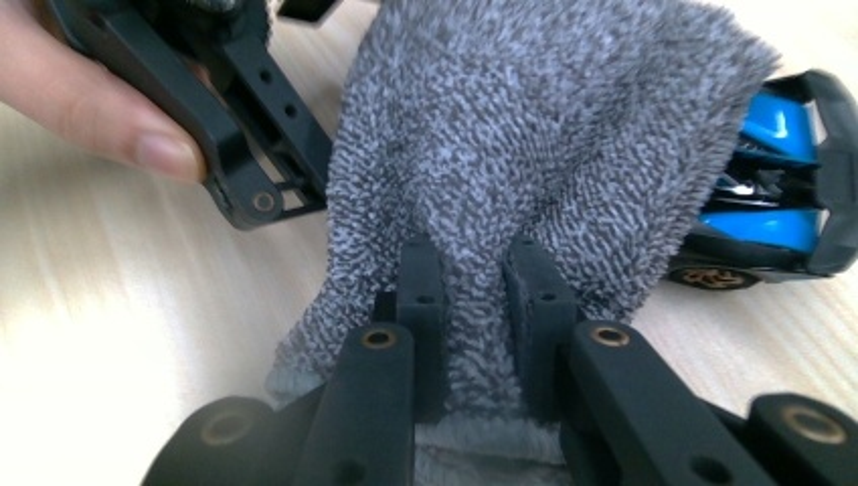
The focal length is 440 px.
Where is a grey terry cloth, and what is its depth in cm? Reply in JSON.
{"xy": [543, 114], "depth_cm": 10.6}
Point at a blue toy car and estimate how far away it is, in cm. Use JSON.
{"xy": [774, 233], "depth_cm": 12.5}
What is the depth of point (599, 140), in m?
0.097
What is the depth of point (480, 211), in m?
0.092
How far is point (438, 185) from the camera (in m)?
0.094
